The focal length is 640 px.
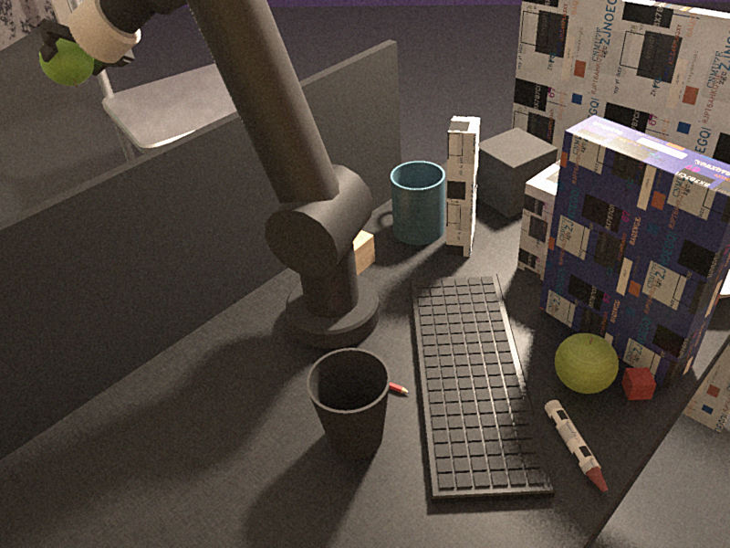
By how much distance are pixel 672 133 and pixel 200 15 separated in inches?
34.44

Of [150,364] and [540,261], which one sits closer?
[150,364]

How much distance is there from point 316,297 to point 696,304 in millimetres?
452

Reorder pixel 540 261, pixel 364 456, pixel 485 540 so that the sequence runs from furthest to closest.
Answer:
pixel 540 261 → pixel 364 456 → pixel 485 540

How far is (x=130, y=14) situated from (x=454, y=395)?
590mm

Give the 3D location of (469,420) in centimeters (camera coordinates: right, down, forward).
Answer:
(12.2, 17.1, 74.1)

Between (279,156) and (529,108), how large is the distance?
30.62 inches

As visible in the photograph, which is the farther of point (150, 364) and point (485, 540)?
point (150, 364)

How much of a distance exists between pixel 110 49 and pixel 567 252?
0.615 meters

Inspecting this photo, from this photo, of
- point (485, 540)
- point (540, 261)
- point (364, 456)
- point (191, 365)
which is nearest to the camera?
point (485, 540)

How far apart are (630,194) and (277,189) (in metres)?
0.397

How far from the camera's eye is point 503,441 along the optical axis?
716mm

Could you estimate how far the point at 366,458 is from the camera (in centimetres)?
73.2

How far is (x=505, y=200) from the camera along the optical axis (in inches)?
41.58

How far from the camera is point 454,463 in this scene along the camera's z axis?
69.9 cm

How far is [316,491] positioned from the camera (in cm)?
70.3

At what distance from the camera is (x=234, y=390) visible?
823mm

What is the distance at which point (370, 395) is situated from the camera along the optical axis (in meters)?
0.749

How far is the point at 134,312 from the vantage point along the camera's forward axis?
1.021 m

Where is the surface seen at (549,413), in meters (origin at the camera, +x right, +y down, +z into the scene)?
(0.217, 0.164, 0.747)

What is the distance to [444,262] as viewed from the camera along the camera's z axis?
99.2 cm

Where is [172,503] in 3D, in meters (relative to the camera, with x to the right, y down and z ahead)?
(-0.214, 0.254, 0.704)

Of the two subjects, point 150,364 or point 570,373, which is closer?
point 570,373
